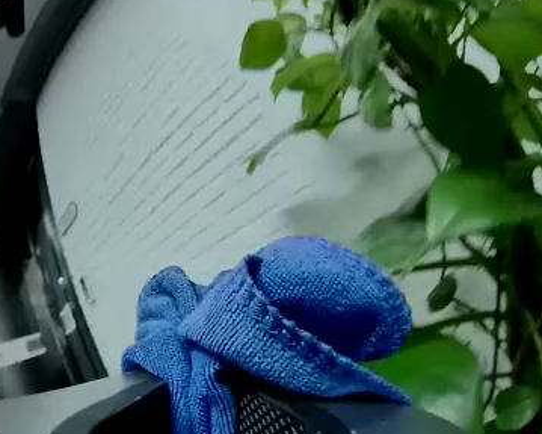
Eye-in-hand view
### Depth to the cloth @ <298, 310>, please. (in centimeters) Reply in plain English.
Relative to the camera, the cloth @ <298, 310> sits at a depth of 8.5 cm.

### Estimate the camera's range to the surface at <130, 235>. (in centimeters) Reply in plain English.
The range from the camera to the surface at <130, 235> is 91.7 cm.

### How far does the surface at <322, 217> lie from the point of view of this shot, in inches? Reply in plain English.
The surface at <322, 217> lies at roughly 27.0 in from the camera.

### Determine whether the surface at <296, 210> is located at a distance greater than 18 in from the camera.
Yes

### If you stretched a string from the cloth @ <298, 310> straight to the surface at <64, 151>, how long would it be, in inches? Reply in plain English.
The vector from the cloth @ <298, 310> to the surface at <64, 151> has a length of 73.0 in.

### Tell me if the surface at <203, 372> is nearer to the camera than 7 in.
Yes

